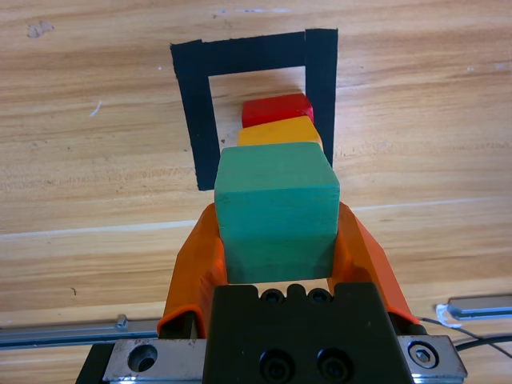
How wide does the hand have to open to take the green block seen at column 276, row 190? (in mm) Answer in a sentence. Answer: From the image, the width of the green block seen at column 276, row 190 is estimated at 39 millimeters.
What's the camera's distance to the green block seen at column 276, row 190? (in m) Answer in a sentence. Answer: In this image, the depth of the green block seen at column 276, row 190 is roughly 0.10 meters.
